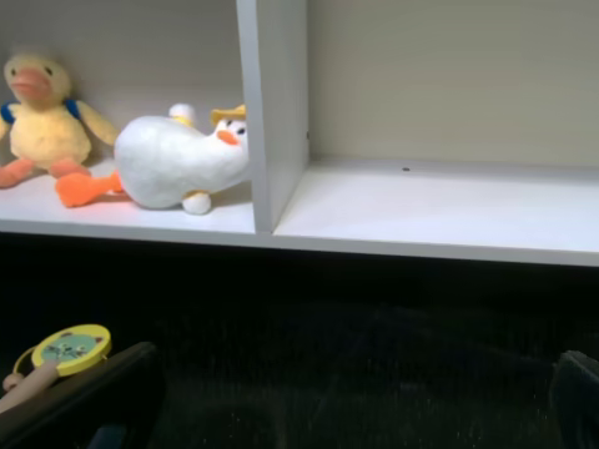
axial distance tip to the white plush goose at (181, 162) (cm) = 22
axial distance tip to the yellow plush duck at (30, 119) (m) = 0.30
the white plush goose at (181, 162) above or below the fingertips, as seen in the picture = above
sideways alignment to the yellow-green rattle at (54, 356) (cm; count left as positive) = 22
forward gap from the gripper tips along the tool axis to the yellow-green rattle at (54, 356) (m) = 0.14
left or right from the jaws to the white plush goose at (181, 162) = left
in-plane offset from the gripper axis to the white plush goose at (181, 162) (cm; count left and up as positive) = (14, -3)
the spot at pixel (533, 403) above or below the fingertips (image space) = below
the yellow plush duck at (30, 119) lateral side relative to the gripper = left
